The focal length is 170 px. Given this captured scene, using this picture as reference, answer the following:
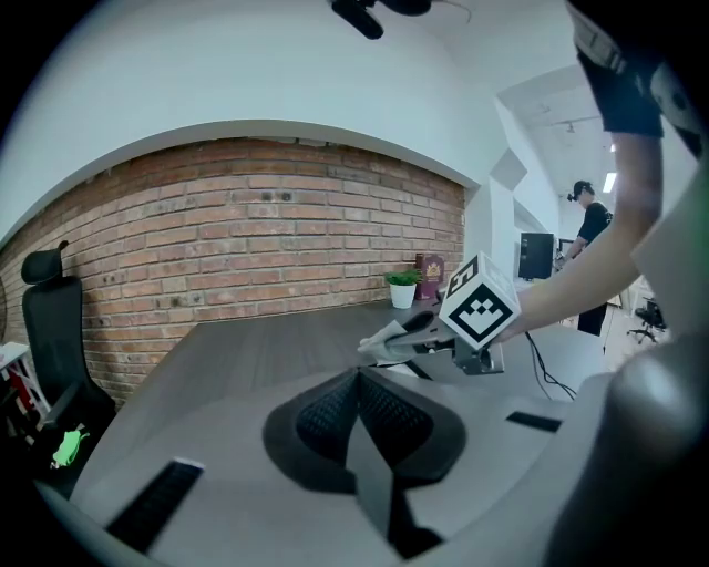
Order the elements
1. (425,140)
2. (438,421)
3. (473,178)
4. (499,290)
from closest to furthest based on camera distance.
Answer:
(438,421)
(499,290)
(425,140)
(473,178)

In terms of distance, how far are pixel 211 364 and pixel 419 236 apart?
3.117 feet

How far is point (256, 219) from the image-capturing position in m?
0.533

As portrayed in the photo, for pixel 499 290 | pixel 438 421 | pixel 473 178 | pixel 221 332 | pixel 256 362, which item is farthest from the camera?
pixel 473 178

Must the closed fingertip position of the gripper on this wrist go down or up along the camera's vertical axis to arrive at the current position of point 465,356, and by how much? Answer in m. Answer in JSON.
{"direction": "down", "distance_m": 0.039}

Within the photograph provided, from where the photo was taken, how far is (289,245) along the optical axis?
59.2 centimetres

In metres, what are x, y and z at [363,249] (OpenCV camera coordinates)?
(0.043, -0.144, 0.710)

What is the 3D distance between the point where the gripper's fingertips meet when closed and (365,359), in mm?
262

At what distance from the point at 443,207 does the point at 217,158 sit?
1.113m

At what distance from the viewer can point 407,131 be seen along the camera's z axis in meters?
0.541

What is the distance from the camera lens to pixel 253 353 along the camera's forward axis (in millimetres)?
352

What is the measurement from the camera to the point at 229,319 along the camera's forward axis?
0.540 meters

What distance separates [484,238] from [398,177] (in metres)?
0.631

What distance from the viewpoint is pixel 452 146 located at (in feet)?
2.113

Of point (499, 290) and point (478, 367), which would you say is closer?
point (499, 290)

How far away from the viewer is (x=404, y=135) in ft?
1.774

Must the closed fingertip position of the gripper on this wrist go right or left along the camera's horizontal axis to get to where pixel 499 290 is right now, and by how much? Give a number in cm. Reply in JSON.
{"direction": "right", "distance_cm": 13.6}

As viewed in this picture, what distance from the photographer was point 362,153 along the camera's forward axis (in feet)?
2.073

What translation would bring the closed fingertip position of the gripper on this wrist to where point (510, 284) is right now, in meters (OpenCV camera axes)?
(0.181, -0.052, 0.049)

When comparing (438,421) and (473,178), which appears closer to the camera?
(438,421)

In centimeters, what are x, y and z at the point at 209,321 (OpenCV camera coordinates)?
(-54.3, 14.6, 50.8)

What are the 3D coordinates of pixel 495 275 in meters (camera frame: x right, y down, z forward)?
(0.157, -0.009, 0.152)

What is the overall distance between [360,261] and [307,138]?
1.847ft

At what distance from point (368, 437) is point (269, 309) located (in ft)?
1.820

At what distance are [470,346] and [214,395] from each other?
402 millimetres

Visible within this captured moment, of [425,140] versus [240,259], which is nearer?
[240,259]

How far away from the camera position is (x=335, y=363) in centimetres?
33.1
